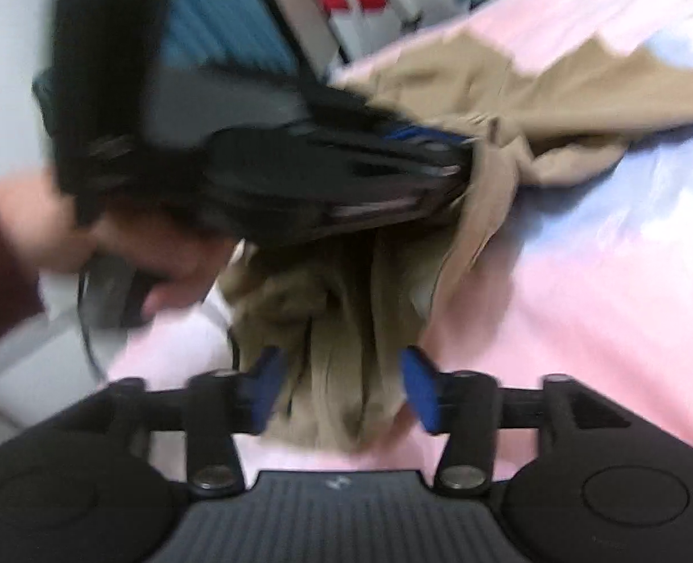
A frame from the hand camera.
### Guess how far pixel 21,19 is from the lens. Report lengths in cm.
127 cm.

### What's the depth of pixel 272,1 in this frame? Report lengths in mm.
986 mm.

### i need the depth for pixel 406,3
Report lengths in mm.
1095 mm.

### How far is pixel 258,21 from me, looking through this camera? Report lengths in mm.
1686 mm.

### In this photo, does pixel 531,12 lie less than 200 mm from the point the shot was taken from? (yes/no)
No.

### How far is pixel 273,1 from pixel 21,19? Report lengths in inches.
59 in.

